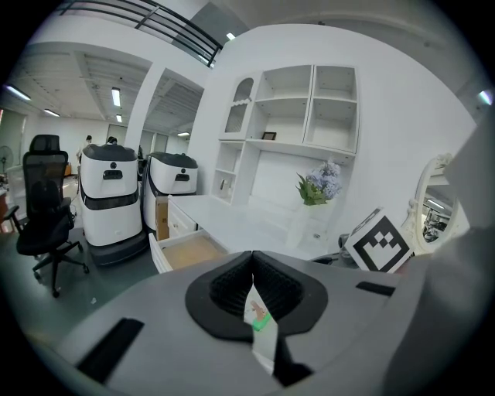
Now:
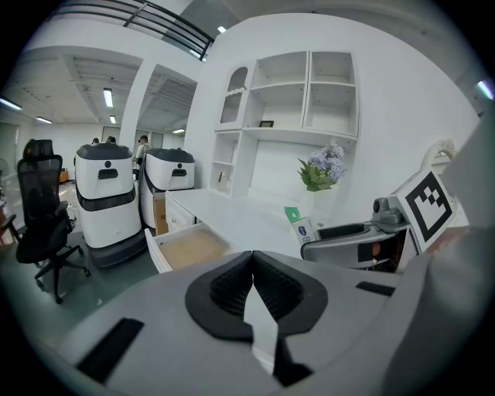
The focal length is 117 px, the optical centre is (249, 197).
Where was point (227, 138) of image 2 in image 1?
[230, 147]
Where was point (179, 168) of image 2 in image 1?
[182, 173]
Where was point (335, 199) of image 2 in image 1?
[332, 211]
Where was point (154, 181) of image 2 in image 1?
[157, 184]
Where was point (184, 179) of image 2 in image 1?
[187, 183]
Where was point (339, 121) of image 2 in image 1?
[340, 135]
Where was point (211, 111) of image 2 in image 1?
[216, 119]
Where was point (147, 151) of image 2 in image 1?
[152, 155]
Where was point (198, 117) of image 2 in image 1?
[203, 124]
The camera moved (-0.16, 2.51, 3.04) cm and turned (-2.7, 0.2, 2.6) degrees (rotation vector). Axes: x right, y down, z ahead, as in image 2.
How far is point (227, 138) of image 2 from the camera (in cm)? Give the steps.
Same point in image 1: (230, 147)
Lens distortion: small
Without the rotation = (230, 147) rotated by (2.7, -0.2, -2.6) degrees = (227, 141)
Parallax in y = 141 - 138 = 3 px, too small to triangulate
Depth by eye ~ 97.9 cm
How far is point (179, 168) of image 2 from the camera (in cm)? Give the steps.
Same point in image 1: (182, 173)
Lens distortion: too large to triangulate
Depth by eye ~ 107.7 cm
